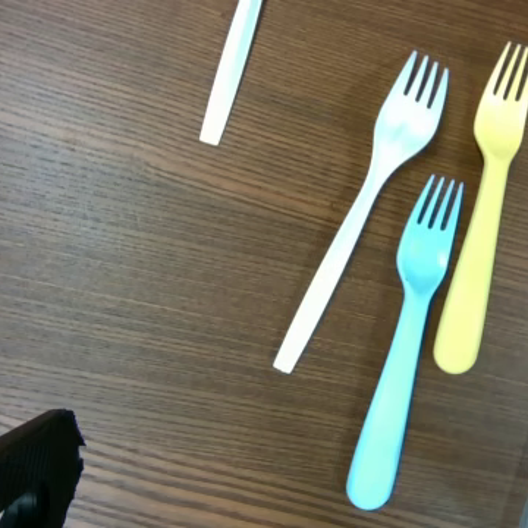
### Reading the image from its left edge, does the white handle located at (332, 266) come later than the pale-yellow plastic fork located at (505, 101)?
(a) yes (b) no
(b) no

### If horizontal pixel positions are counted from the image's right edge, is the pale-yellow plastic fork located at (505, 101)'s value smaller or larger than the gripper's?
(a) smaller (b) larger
(a) smaller

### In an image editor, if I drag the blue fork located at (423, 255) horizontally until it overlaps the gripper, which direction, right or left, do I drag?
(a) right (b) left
(b) left

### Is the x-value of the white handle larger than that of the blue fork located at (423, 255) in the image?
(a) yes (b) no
(b) no

